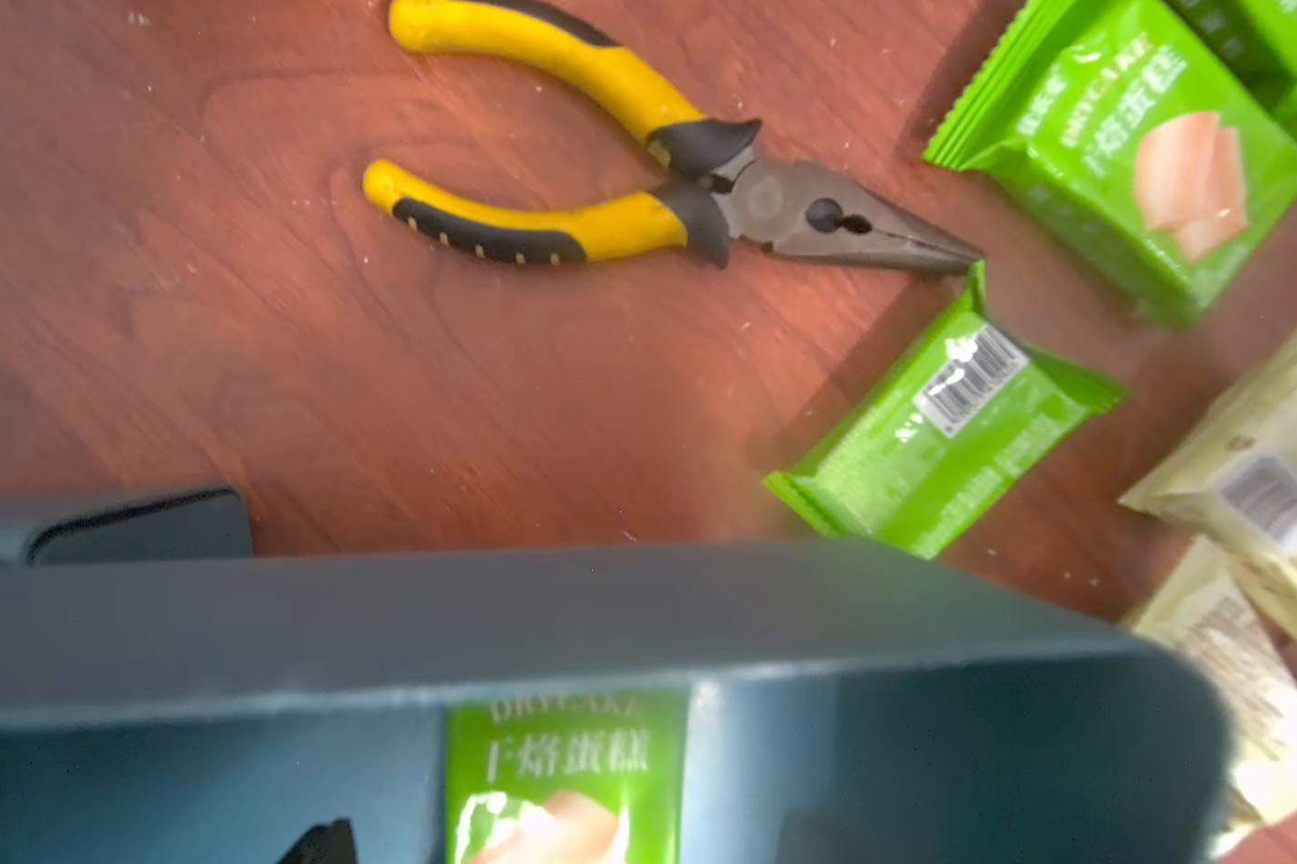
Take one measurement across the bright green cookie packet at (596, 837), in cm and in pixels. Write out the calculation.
True size ≈ 5.2 cm
Edges: (449, 834), (678, 839)
Size in pixels = √((678 − 449)² + (839 − 834)²) = 229 px
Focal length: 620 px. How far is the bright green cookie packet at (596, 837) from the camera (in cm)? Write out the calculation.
Depth = focal length × true size / size in pixels = 620 × 5.2 / 229 = 14.1 cm
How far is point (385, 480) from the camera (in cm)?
18.7
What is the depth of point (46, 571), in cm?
10.6
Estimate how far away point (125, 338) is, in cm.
18.6
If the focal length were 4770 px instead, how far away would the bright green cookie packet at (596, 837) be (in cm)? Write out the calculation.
Depth = focal length × true size / size in pixels = 4770 × 5.2 / 229 = 108.3 cm
